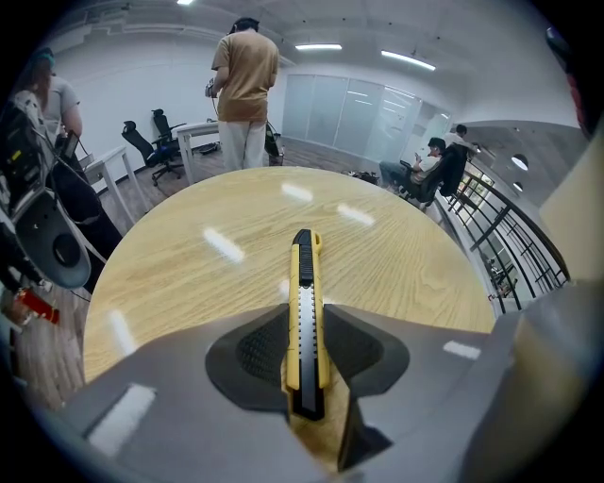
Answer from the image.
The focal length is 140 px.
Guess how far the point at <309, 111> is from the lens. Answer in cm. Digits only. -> 211.9
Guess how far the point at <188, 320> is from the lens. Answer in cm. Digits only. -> 8.5
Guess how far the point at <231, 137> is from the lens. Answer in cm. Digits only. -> 65.7
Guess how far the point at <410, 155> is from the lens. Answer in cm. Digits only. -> 193.2
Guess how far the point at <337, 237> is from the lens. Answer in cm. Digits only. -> 17.7
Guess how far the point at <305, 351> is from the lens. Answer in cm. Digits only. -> 9.7
